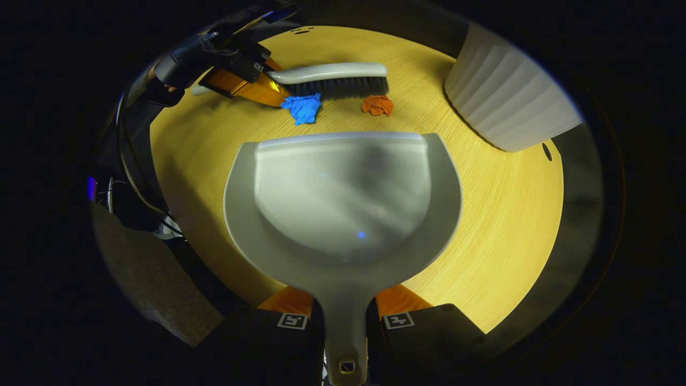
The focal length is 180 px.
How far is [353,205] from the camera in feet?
0.509

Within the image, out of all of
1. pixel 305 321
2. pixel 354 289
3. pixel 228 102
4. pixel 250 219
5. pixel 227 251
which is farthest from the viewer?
pixel 228 102

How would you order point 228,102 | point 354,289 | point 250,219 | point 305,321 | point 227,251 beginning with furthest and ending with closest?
point 228,102 → point 227,251 → point 250,219 → point 354,289 → point 305,321

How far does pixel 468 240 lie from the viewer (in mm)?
151

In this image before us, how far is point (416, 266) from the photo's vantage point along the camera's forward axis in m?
0.104

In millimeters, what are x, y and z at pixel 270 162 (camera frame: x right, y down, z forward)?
(-76, -41, 162)

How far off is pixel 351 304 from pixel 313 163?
13.9 centimetres

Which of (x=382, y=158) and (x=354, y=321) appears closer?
(x=354, y=321)

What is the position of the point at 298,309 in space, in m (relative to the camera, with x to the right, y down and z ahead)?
(-0.027, 0.075, 0.079)

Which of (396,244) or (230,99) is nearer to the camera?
(396,244)

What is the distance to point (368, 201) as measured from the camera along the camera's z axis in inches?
6.08

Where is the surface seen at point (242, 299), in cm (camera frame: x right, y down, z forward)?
(-13.3, 15.2, 15.6)

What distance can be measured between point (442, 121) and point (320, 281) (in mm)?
245

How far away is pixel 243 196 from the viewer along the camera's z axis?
0.465 feet

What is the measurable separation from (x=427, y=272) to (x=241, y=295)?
0.225 m

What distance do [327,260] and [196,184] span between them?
220 mm

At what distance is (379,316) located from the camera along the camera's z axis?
7.1 centimetres

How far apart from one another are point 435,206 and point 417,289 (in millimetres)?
103

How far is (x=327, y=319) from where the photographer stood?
7.5 centimetres

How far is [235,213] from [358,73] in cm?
20.4

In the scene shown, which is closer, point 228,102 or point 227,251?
point 227,251

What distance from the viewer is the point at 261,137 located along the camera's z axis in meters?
0.187

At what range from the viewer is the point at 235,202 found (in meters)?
0.129
